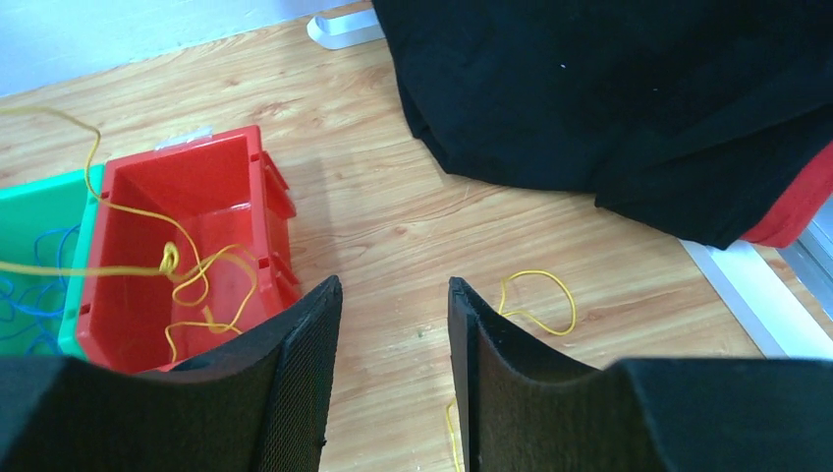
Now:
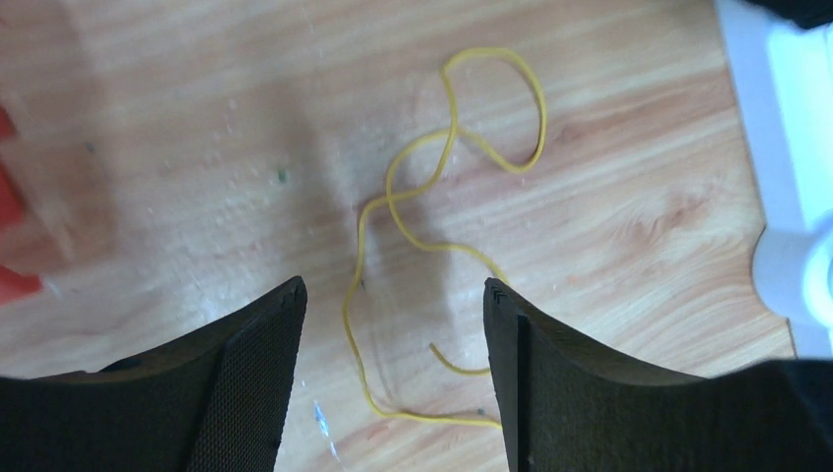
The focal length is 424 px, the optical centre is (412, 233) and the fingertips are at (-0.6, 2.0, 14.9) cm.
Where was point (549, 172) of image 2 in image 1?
[582, 339]
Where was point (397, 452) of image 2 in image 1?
out of view
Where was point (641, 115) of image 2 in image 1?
[645, 305]
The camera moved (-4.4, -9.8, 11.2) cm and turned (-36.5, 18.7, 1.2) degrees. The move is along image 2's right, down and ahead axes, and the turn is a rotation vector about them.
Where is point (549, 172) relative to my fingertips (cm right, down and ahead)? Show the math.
In image 1: (582, 339)
Lens distortion: small
Without the rotation = (582, 339) rotated by (36.5, -18.7, -1.2) degrees = (435, 55)
Parallax in y = 55 - 172 = -117 px
Pixels from centre = 55 - 233 = -178 px
Depth = (focal length * move down - pixels from centre * move ahead) / parallax = (424 * (-9.8) - (-178) * 11.2) / (-117) = (-4155.2 - (-1993.6)) / (-117) = -2161.6 / (-117) = 18.5 cm
Right of the camera = (x - centre x) * depth / focal length = (549 - 412) * 18.5 / 424 = 6.0 cm
Down from the camera = (y - centre y) * depth / focal length = (172 - 233) * 18.5 / 424 = -2.7 cm
Offset = (right, down, depth) - fingertips = (6.0, -2.7, 18.5) - (-0.6, 2.0, 14.9) = (6.6, -4.7, 3.6) cm
Between the fingers? no
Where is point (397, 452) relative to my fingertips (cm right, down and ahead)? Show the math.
In image 1: out of view, so can't triangulate
Depth ≈ 18.8 cm
Right of the camera = (x - centre x) * depth / focal length = (397 - 412) * 18.8 / 424 = -0.7 cm
Down from the camera = (y - centre y) * depth / focal length = (452 - 233) * 18.8 / 424 = 9.7 cm
Offset = (right, down, depth) - fingertips = (-0.7, 9.7, 18.8) - (-0.6, 2.0, 14.9) = (-0.1, 7.7, 3.9) cm
Between the fingers? no
